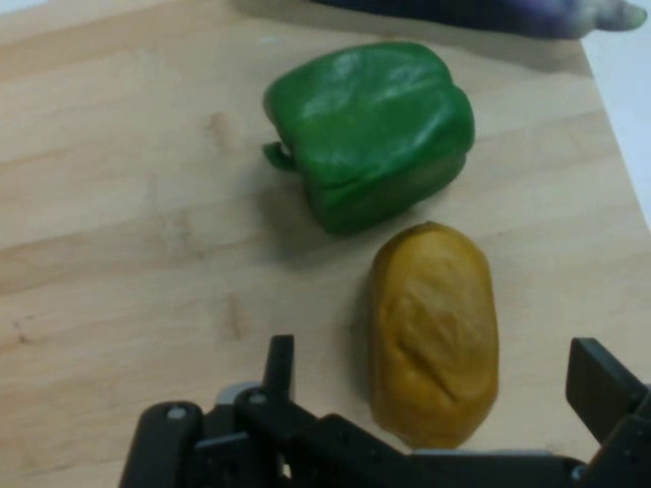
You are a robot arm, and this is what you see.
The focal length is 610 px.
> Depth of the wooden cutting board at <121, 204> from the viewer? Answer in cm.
around 31.8 cm
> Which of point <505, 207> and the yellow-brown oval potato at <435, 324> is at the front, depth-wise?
the yellow-brown oval potato at <435, 324>
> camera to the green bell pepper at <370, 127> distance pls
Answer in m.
around 0.249 m
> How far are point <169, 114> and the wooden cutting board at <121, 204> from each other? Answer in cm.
around 5.4 cm
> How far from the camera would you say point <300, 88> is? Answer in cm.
around 25.3 cm
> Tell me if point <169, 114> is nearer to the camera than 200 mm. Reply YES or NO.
NO
